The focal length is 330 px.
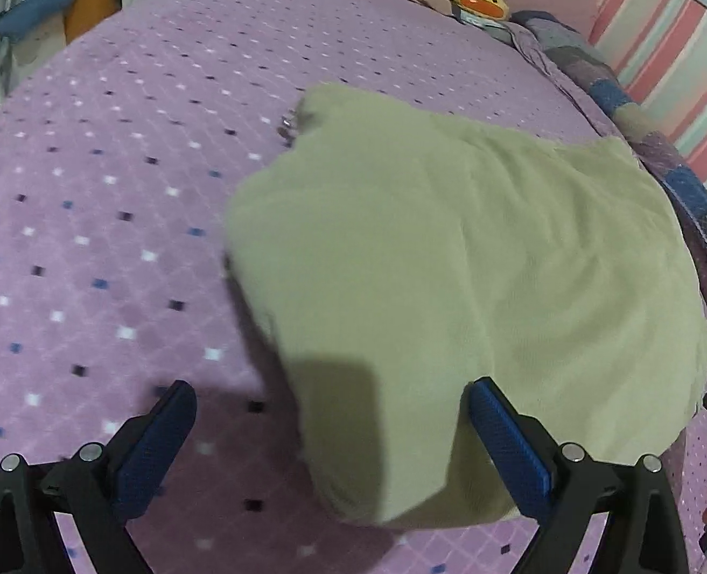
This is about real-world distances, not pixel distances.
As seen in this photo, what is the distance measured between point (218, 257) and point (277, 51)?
1.063ft

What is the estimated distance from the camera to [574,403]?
121mm

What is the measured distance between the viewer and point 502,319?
0.139 meters

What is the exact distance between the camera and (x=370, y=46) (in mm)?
433

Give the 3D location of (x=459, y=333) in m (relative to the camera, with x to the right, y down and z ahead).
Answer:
(0.042, 0.018, 0.126)

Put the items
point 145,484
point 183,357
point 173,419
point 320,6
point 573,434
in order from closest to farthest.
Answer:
point 145,484 < point 173,419 < point 573,434 < point 183,357 < point 320,6

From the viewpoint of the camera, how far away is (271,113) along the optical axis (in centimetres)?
26.3

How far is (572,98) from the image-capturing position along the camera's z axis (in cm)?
82.0

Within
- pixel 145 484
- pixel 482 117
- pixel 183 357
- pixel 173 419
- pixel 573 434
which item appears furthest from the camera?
pixel 482 117

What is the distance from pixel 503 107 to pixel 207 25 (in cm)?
49.4

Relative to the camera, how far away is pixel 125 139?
0.199 metres

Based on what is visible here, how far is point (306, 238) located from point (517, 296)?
3.95 inches

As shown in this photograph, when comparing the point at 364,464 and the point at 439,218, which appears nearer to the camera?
the point at 364,464

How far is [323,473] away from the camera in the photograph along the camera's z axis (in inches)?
4.27

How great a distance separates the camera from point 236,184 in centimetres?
21.1

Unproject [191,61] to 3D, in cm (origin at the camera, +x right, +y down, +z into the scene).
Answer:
(-17.9, -25.9, 28.0)

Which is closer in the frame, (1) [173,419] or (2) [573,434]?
(1) [173,419]

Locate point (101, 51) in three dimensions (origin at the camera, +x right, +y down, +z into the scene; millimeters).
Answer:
(-330, -323, 260)

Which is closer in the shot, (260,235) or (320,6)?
(260,235)

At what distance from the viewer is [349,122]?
0.575 ft

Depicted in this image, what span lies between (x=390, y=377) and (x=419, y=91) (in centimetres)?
40.2

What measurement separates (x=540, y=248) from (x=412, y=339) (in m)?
0.094

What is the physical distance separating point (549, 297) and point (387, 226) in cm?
8.8
